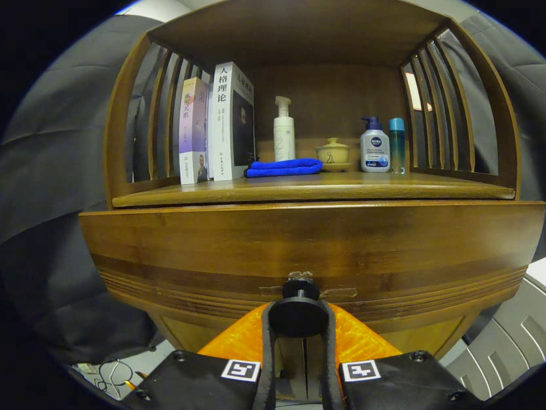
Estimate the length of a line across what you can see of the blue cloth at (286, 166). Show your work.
Physical size ≈ 13.7 cm
Opposite edges: (246, 169), (322, 165)
Size in pixels = √((322 - 246)² + (169 - 165)²) = 76 px
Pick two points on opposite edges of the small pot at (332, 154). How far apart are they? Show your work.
Physical size ≈ 6.8 cm
Opposite edges: (315, 150), (348, 150)
Size in pixels = 348 - 315 = 33 px
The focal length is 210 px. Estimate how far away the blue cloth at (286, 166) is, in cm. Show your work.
Distance = focal length · physical size / size in pixels = 210 · 13.7 / 76 = 37.9 cm
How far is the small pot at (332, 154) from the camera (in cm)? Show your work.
Distance = focal length · physical size / size in pixels = 210 · 6.8 / 33 = 43.3 cm
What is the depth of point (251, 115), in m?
0.43
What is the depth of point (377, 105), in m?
0.46
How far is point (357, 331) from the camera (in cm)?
10.2
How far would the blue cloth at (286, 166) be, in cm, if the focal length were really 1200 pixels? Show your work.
Distance = focal length · physical size / size in pixels = 1200 · 13.7 / 76 = 216.3 cm
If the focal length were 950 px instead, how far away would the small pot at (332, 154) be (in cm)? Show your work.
Distance = focal length · physical size / size in pixels = 950 · 6.8 / 33 = 195.8 cm
